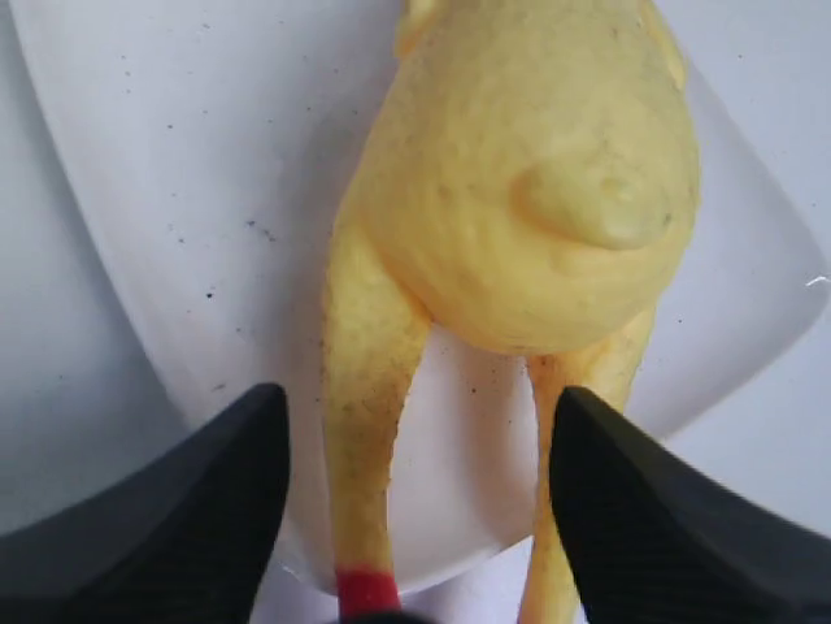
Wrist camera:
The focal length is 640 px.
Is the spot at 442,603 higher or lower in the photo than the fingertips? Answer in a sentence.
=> In the photo, the spot at 442,603 appears lower than the fingertips.
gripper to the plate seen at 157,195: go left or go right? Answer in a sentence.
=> Relative to my fingers, the plate seen at 157,195 is on my left.
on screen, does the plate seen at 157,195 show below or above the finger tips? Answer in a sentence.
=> The plate seen at 157,195 appears above the finger tips in the picture.
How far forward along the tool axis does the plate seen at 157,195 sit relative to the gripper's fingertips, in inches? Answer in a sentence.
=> Only counting the approach direction, the plate seen at 157,195 is forward of the fingertip plane by 3.2 in.
